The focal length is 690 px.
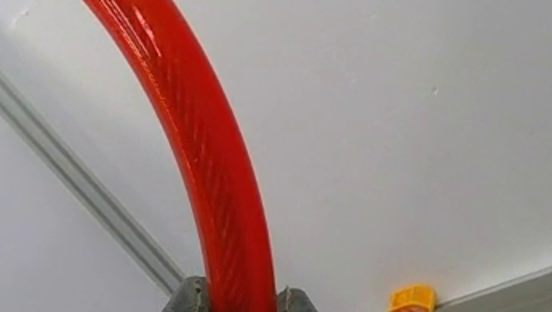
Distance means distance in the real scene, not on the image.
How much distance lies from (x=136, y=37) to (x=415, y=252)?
759mm

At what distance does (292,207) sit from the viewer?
87.3 cm

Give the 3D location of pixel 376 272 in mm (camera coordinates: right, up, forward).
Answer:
(128, -149, 876)

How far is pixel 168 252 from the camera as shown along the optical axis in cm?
100.0

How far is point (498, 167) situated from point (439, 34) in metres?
0.16

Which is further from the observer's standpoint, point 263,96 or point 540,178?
point 263,96

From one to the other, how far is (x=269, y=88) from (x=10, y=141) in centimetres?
38.0

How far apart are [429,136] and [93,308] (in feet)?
1.61

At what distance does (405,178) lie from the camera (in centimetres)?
79.3

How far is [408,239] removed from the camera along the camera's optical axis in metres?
0.83

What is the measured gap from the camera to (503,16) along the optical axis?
2.198 ft

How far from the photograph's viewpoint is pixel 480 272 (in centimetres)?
81.6

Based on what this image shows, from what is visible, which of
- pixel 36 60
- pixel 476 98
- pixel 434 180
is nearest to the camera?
pixel 476 98

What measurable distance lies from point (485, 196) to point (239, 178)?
0.69m

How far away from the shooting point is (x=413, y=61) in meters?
0.72

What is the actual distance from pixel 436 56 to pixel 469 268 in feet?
0.87

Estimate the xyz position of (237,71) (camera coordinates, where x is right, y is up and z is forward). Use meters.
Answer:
(-0.044, 0.096, 0.805)

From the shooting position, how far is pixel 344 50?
0.75 meters

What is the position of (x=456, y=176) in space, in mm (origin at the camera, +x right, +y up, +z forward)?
(199, -24, 768)

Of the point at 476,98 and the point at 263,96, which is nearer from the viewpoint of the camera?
the point at 476,98

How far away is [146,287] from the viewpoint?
38.78 inches

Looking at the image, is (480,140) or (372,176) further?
(372,176)

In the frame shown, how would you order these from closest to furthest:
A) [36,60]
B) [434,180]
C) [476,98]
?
[476,98] → [434,180] → [36,60]
